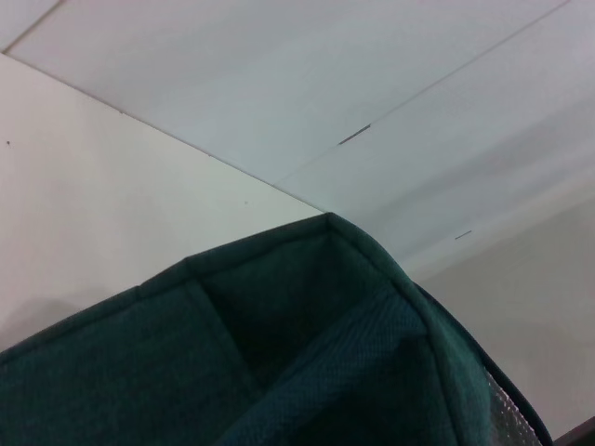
| lens-to-pixel 320,201 distance | 81.6cm |
| pixel 310,43 camera depth | 48.6cm |
| additional distance pixel 441,243 beyond pixel 58,65 | 90.4cm |
| pixel 592,170 observed depth | 119.9cm |
| pixel 175,213 range from camera | 49.0cm |
| true distance pixel 58,65 to pixel 592,170 | 111.9cm |
